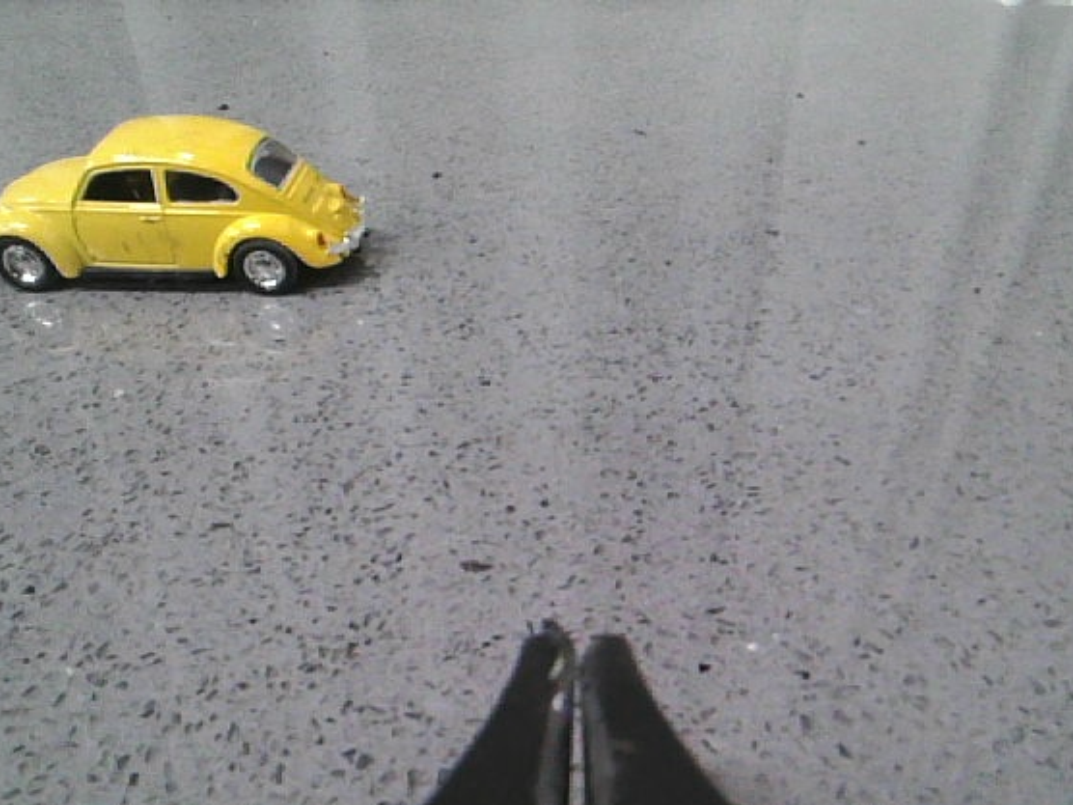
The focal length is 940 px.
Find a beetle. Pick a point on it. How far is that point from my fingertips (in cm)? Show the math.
Where the fingertips would meet: at (582, 699), depth ≈ 11.7 cm
Beetle: at (170, 203), depth ≈ 27.0 cm
Forward = object depth − fingertip depth = 27.0 − 11.7 = 15.3 cm
Right of the fingertips ≈ -11.6 cm
Down from the fingertips ≈ -10.0 cm
Total distance = √(forward² + right² + down²) = √(15.3² + (-11.6)² + (-10.0)²) = 21.6 cm
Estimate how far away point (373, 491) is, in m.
0.210
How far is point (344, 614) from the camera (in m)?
0.181
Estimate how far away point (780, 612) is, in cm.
18.3
